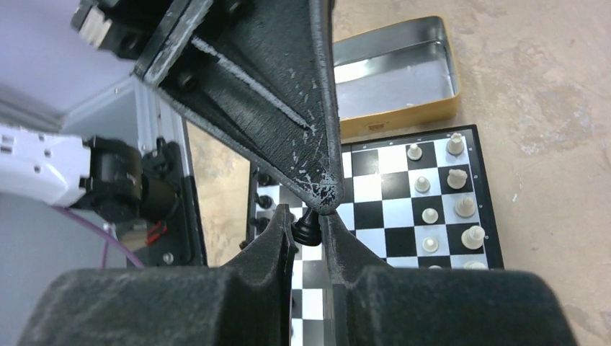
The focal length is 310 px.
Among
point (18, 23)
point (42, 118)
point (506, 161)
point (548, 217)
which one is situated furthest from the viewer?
point (42, 118)

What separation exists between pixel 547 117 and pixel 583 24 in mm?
122

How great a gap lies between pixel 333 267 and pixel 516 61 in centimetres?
40.6

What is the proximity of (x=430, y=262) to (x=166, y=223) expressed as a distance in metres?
0.357

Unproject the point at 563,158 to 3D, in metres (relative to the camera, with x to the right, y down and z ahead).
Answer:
(0.260, -0.021, 0.320)

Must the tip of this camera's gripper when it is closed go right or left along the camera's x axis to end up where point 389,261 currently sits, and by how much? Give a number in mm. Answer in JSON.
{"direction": "right", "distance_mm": 84}

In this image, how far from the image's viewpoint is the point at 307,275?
357 millimetres

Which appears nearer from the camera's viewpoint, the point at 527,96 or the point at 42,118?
the point at 527,96

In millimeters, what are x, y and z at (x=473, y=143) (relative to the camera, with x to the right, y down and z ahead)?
(177, -38, 338)

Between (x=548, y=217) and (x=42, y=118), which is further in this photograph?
(x=42, y=118)

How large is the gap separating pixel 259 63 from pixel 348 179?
10.89 inches

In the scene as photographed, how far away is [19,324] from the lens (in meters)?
0.501

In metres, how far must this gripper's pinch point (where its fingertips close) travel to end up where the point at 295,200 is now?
0.242

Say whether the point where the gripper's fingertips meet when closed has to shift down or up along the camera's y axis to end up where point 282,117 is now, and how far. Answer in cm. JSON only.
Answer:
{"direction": "up", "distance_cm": 3.7}

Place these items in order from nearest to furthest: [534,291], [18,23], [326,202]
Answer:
[534,291] → [326,202] → [18,23]

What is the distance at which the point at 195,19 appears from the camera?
0.311 ft

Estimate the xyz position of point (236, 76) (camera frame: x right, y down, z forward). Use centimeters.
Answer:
(-2.6, -3.5, 10.8)

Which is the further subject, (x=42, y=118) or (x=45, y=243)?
(x=42, y=118)

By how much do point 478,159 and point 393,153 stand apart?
90 mm

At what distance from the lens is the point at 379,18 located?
45.0 cm

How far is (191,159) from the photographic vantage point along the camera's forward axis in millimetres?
495

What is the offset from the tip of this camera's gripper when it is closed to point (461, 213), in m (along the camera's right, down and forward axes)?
(0.154, 0.021, 0.167)

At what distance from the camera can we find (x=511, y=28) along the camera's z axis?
0.379 metres

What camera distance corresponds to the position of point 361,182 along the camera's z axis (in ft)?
1.206

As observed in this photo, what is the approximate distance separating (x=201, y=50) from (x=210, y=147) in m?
0.399

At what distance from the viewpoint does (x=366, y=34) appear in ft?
1.331

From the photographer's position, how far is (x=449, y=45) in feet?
1.160
